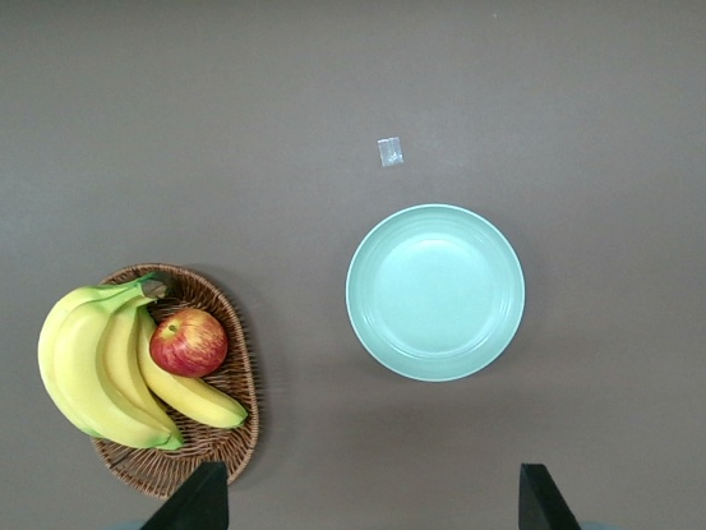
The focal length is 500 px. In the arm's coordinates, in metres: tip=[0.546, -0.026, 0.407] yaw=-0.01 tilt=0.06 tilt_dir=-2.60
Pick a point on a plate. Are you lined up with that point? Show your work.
Plate: at (434, 284)
Spot straight below the gripper: (416, 297)
Error right in the image ≈ 0.021 m
Error up in the image ≈ 0.015 m
Image right, in the arm's axes = (cos(yaw), sin(yaw)) = (cos(-0.01), sin(-0.01)) = (1.000, -0.010)
Image up, in the arm's axes = (-sin(yaw), cos(yaw)) = (0.010, 1.000)
Move = error right × image right + error up × image up = 0.021 × (1.000, -0.010) + 0.015 × (0.010, 1.000) = (0.021, 0.015) m
Goal = tip + move = (0.546, -0.026) + (0.021, 0.015) = (0.567, -0.011) m
Length of the move = √(0.021² + 0.015²) = 0.026 m
Lined up (within 0.02 m)? 0.026 ≥ 0.02, so no
